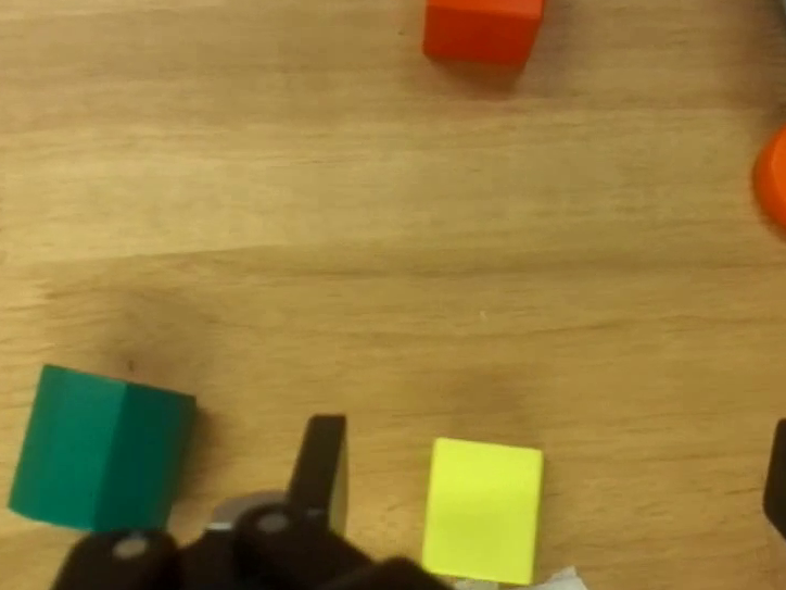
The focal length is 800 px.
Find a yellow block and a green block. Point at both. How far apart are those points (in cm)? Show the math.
Yellow block: at (484, 475), depth ≈ 20.1 cm
Green block: at (108, 434), depth ≈ 19.2 cm
Difference in the image plane ≈ 9.2 cm
Depth difference = 20.1 − 19.2 = 0.9 cm
Total distance = √(difference in the image plane² + depth difference²) = √(9.2² + 0.9²) = 9.2 cm
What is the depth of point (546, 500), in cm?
23.1
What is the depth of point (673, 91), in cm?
24.7
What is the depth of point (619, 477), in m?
0.232
